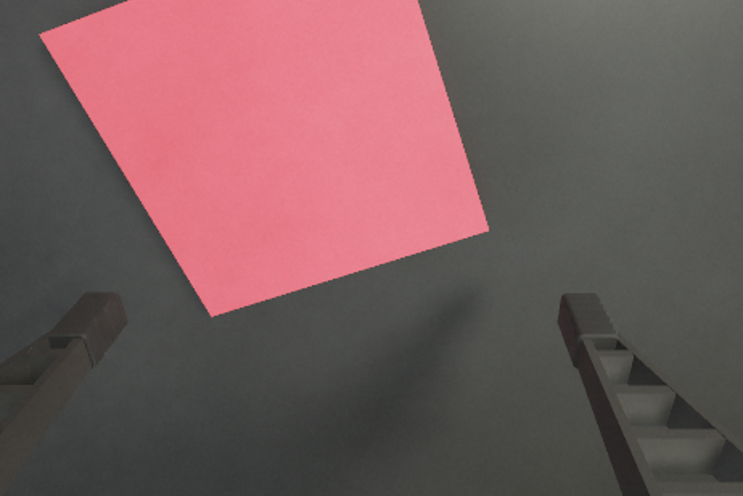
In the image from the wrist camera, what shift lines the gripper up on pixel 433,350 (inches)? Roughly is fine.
right by 1 in, then down by 2 in
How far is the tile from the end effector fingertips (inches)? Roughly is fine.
about 2 in
